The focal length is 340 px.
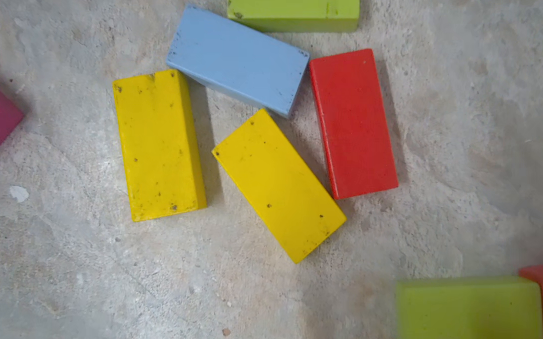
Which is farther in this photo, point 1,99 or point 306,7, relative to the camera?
point 1,99

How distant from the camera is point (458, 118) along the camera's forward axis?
0.161 m

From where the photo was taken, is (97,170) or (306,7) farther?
(97,170)

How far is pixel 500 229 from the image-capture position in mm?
156

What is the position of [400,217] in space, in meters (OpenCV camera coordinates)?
(0.064, 0.022, 0.160)

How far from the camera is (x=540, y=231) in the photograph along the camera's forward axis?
154 mm

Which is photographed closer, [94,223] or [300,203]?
[300,203]

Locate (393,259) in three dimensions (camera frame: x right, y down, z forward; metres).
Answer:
(0.060, 0.041, 0.159)

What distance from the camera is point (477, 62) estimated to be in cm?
16.2

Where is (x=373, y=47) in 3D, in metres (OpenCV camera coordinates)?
(0.053, -0.058, 0.167)

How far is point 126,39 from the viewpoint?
0.177 metres

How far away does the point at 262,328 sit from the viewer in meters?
0.163

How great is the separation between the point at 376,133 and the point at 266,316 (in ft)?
0.314

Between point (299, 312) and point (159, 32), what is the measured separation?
0.147 meters

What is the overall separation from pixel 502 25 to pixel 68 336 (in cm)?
25.8

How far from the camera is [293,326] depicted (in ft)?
0.532

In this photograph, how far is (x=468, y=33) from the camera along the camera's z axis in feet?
0.535

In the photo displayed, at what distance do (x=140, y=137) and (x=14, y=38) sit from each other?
8.8 cm

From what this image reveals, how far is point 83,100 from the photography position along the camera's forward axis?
0.584ft

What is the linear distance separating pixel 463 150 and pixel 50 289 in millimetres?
211

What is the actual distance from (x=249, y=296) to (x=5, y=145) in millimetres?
139
